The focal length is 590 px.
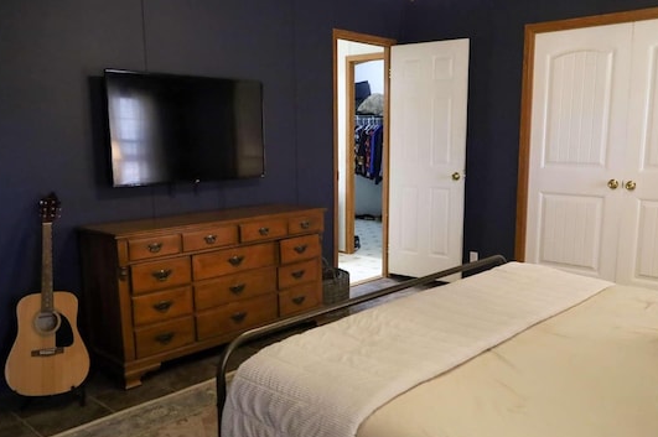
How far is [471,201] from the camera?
4.95 meters

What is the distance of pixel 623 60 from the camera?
13.3ft

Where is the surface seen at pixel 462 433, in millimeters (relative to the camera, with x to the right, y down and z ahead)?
(310, 499, 1338)

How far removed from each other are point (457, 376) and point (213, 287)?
2006 millimetres

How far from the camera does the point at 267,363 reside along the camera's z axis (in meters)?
1.74

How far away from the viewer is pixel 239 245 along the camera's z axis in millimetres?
3461

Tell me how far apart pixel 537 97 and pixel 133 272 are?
3.24 m

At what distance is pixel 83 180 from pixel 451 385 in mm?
2489

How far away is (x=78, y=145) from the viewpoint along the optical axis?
128 inches

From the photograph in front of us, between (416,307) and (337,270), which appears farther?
(337,270)

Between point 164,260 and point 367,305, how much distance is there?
1777 millimetres

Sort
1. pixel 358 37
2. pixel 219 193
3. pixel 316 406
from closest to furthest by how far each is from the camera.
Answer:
1. pixel 316 406
2. pixel 219 193
3. pixel 358 37

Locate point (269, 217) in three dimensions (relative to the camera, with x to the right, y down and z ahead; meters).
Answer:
(-0.37, -0.01, 3.61)

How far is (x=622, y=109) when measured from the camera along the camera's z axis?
4.10 meters

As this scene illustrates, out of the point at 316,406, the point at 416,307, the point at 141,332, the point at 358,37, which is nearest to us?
the point at 316,406

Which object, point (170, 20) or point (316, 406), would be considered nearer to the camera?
point (316, 406)

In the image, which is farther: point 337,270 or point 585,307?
point 337,270

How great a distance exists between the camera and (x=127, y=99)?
10.8 feet

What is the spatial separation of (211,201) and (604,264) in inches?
114

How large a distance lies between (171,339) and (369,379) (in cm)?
192

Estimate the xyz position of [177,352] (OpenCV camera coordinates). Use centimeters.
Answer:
(-84, 74, 324)

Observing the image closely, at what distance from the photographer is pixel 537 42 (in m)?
4.45

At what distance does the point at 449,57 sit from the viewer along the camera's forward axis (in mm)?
4783
